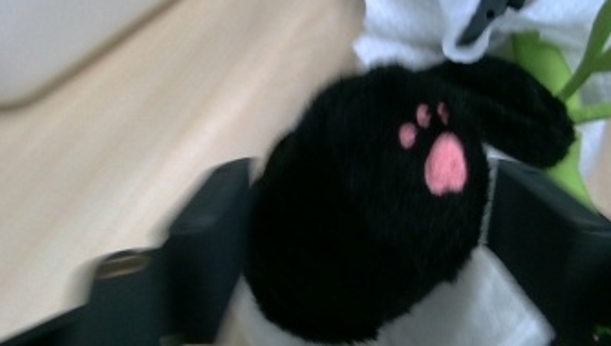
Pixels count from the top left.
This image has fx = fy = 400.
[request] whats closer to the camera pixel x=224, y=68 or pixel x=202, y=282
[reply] pixel x=202, y=282
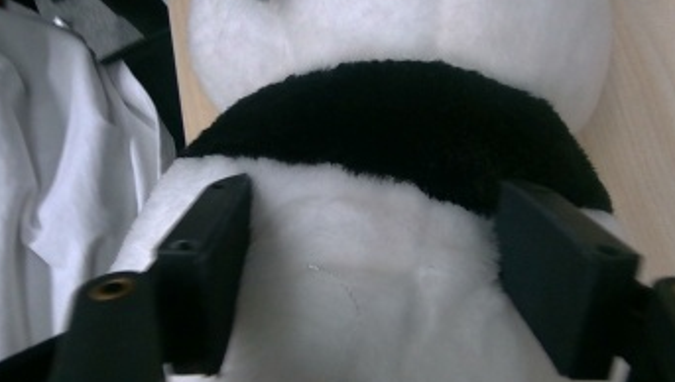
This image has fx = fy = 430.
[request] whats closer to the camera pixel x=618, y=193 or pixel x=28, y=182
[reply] pixel x=618, y=193
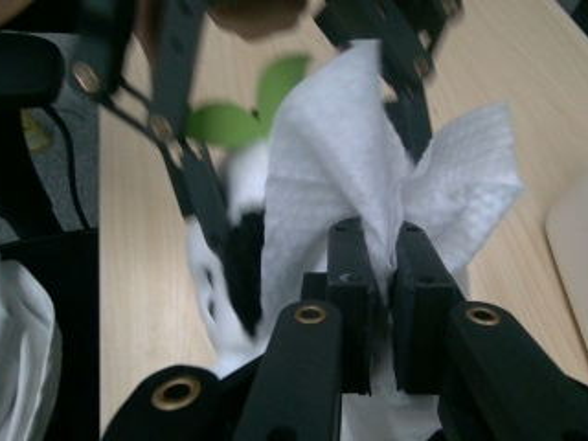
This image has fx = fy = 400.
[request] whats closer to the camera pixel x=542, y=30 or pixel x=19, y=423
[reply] pixel x=19, y=423
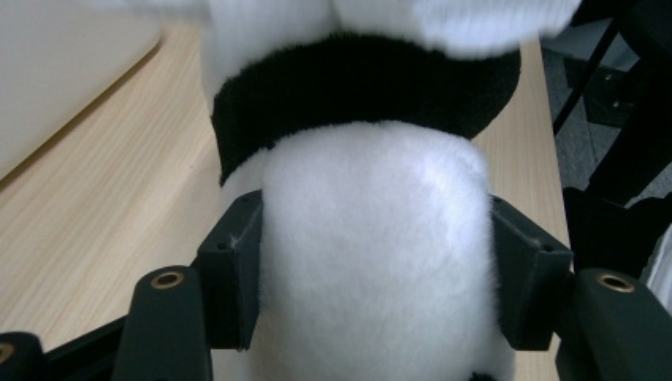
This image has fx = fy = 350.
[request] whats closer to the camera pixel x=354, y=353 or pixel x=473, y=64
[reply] pixel x=354, y=353
